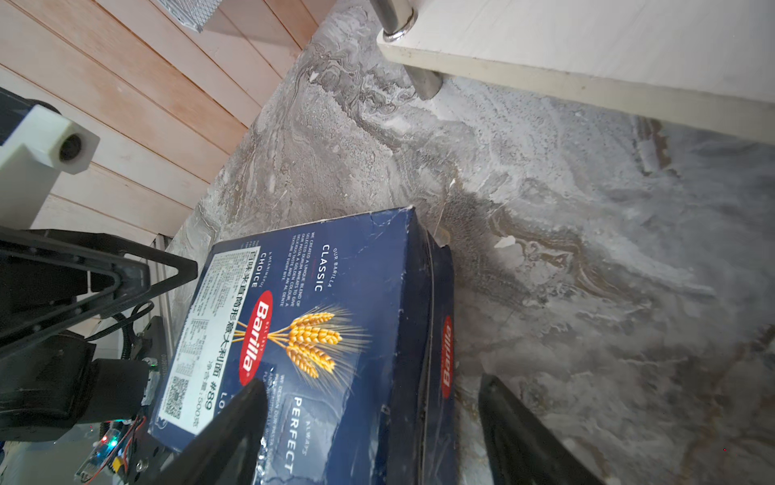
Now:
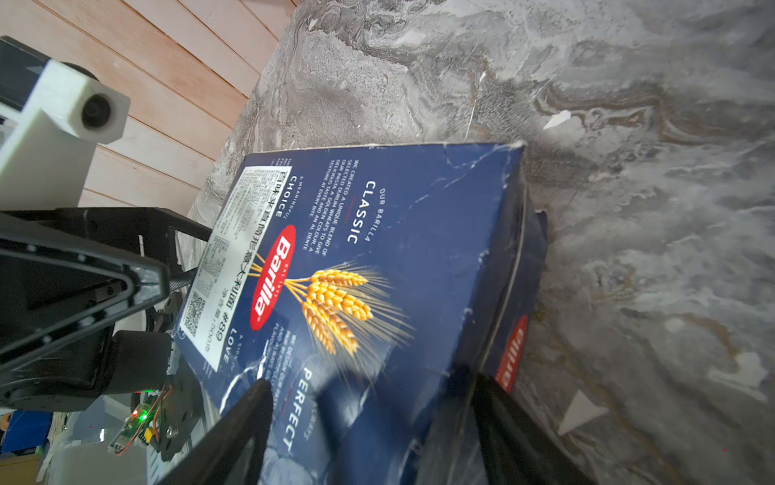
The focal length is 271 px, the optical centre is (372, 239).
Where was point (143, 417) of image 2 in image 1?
[112, 444]
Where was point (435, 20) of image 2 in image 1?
[420, 115]
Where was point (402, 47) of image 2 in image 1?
[389, 131]
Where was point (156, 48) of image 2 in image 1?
[161, 77]
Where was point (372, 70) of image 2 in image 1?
[362, 144]
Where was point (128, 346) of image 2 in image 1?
[105, 376]
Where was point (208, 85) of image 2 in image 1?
[208, 113]
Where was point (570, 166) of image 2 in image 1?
[510, 287]
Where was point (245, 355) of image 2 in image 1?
hidden
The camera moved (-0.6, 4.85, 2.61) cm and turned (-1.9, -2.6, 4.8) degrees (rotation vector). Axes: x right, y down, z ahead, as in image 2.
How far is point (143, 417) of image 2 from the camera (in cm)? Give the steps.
In image 1: (112, 444)
Lens distortion: small, but non-square pixels can throw off triangulation
Depth ≈ 33.1 cm
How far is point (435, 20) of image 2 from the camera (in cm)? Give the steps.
In image 1: (420, 115)
Lens distortion: small, but non-square pixels can throw off triangulation
Depth ≈ 22.9 cm
